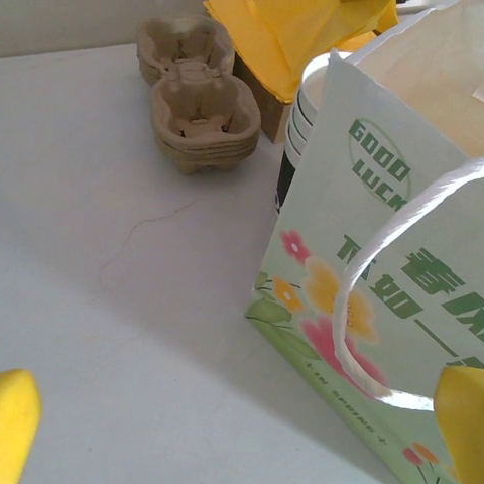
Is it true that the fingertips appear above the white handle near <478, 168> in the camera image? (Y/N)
N.
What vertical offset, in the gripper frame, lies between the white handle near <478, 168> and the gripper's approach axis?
Relative to where the jaws point in the wrist view, the white handle near <478, 168> is 1.9 inches up.
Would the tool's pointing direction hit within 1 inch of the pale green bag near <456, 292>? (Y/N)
N
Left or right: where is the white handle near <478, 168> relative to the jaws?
To reach the white handle near <478, 168>, the hand has to go right.
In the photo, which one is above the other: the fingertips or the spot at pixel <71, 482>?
In the photo, the fingertips are above the spot at pixel <71, 482>.
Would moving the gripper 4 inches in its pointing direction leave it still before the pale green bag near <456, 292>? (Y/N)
N
